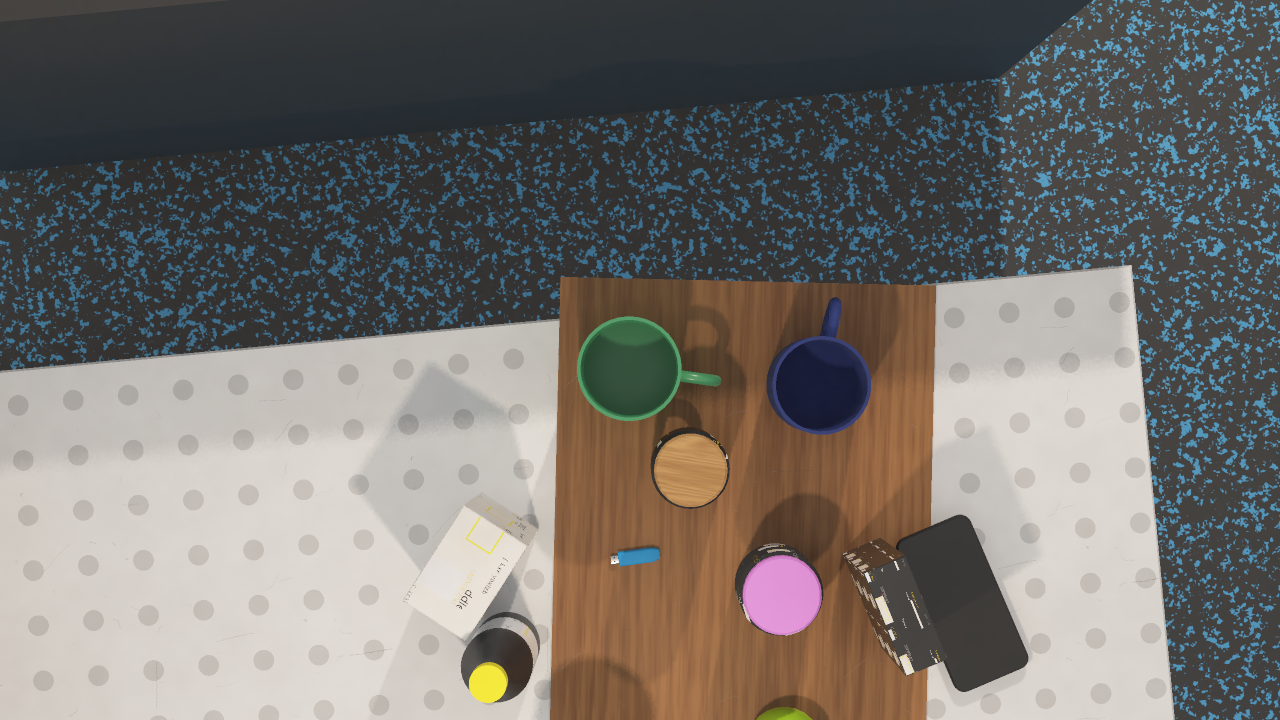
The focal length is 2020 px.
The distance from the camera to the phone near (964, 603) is 1.83 m.
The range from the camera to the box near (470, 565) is 1.66 m.
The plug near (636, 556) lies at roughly 1.83 m from the camera.
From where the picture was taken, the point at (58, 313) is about 2.46 m away.
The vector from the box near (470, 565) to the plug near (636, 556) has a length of 0.22 m.
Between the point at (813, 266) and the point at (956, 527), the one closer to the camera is the point at (956, 527).
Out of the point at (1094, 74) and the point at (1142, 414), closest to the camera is the point at (1142, 414).
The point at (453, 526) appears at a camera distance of 1.66 m.
